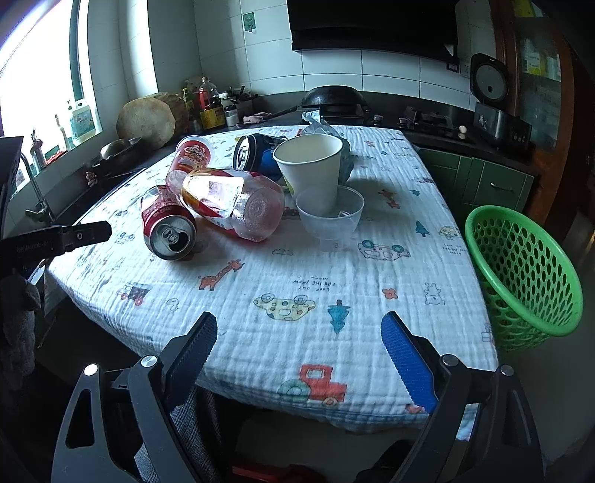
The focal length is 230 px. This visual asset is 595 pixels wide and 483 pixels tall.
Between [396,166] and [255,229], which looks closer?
[255,229]

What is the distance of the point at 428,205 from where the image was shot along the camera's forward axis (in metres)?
0.28

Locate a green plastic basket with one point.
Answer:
[521, 271]

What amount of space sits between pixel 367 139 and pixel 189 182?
46.9 cm

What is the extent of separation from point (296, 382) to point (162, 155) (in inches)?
36.47

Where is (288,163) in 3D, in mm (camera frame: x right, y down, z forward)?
(-8, -87, 211)

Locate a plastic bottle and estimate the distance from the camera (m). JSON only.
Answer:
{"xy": [231, 203], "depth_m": 0.202}

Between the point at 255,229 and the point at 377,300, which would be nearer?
the point at 377,300

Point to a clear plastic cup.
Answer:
(331, 219)

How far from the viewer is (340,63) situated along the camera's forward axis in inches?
35.35

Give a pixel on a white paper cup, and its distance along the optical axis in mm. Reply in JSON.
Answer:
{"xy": [311, 164], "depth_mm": 207}

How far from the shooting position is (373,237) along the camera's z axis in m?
0.24

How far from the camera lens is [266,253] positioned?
0.766 ft

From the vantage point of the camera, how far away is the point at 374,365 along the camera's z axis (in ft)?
0.46

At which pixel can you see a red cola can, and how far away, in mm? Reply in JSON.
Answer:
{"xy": [167, 227], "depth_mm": 207}

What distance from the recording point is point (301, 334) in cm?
16.4

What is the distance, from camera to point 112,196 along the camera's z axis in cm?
47.1

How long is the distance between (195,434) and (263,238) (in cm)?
25.8

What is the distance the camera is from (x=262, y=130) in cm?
70.7

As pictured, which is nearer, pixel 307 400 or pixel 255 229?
pixel 307 400

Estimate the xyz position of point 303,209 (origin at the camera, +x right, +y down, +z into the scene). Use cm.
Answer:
(0.7, -4.5, 23.0)
